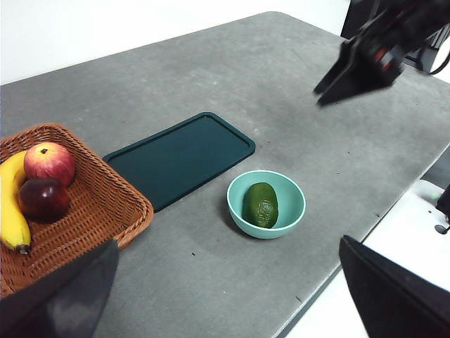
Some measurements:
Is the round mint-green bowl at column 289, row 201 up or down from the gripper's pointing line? down
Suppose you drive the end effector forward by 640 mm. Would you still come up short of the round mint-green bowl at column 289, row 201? no
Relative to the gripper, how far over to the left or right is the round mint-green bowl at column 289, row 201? 0.094 m right
